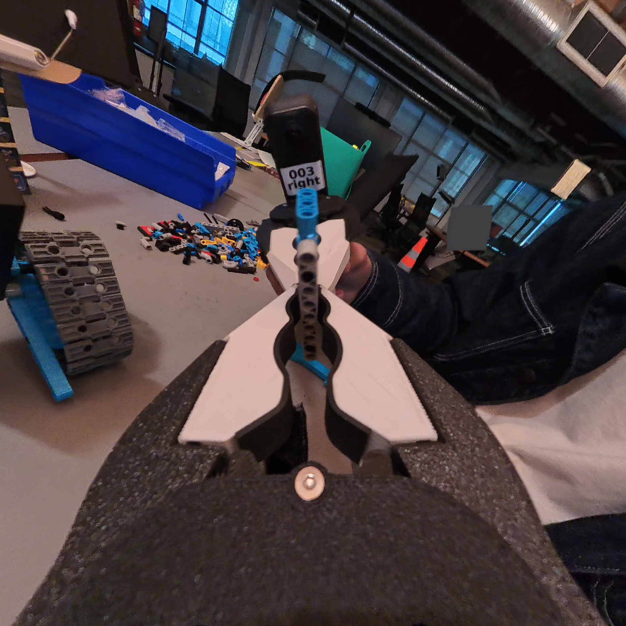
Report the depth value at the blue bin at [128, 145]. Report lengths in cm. 43.5 centimetres
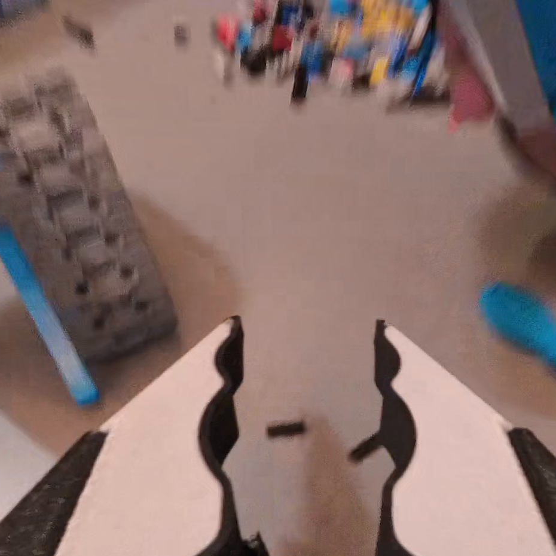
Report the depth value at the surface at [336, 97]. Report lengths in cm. 33.1 centimetres
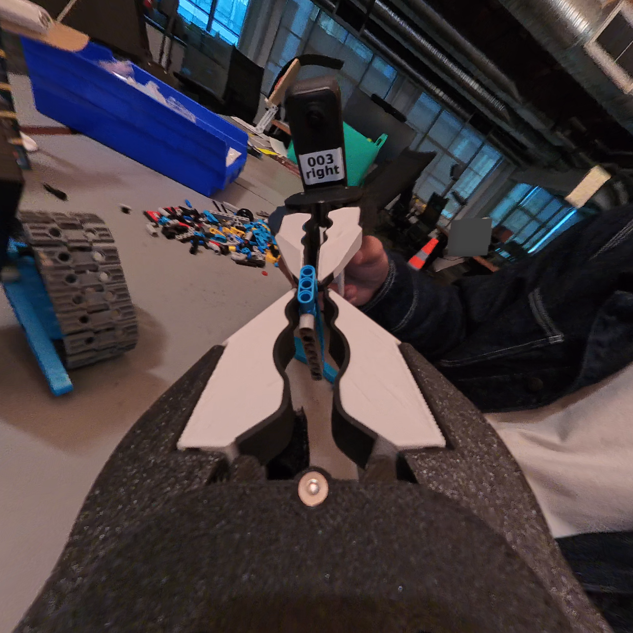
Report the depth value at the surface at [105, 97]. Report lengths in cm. 39.4 centimetres
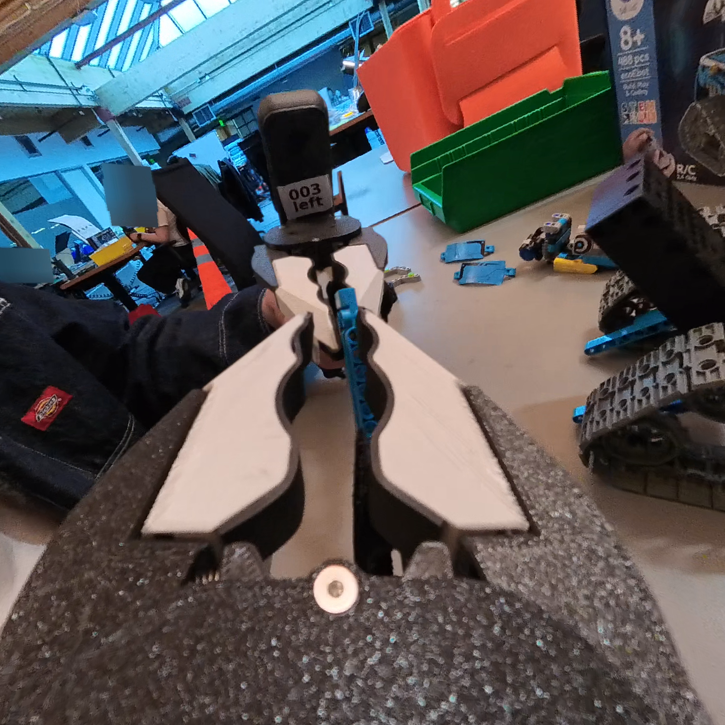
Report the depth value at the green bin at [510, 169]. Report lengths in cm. 50.9 centimetres
